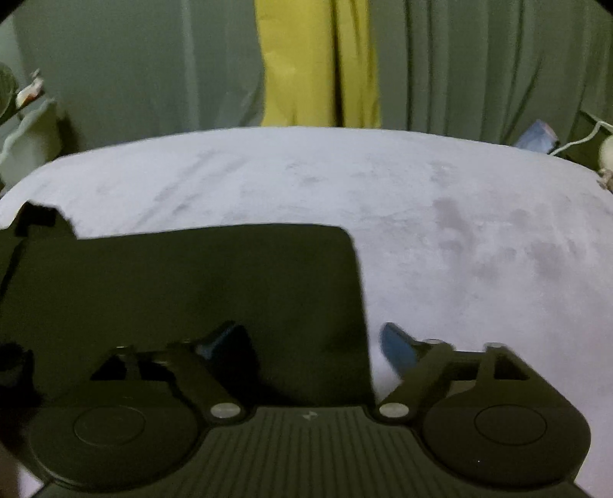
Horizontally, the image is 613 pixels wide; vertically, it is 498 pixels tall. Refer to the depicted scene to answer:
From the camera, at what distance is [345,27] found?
0.671 meters

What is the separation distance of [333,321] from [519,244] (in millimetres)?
167

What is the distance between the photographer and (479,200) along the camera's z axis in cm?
22.3

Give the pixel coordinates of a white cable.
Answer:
(582, 141)

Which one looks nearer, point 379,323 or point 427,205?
point 379,323

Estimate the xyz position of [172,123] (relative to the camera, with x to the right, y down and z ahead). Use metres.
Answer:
(-0.577, -0.582, 1.003)

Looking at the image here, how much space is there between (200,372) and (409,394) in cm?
5.8

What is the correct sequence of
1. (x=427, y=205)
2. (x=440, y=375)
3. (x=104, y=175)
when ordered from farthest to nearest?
(x=104, y=175) → (x=427, y=205) → (x=440, y=375)

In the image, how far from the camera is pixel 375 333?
149 mm

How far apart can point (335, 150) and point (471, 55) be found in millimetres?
880

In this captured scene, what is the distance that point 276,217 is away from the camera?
0.225 meters

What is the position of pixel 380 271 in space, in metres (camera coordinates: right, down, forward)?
(0.045, 0.006, 0.180)

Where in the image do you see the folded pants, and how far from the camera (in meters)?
(191, 276), 0.150 meters

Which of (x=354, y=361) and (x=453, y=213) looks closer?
(x=354, y=361)

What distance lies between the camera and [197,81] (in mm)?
842

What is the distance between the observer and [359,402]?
11.2 cm

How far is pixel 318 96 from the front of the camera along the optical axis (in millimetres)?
796

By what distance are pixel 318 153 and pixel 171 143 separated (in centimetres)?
25.6

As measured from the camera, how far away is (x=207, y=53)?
2.470ft
